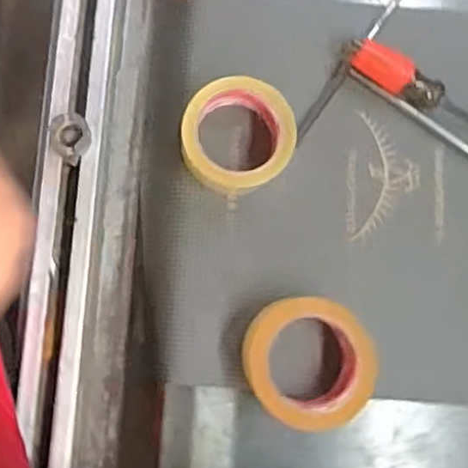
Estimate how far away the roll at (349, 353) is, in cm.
58.4
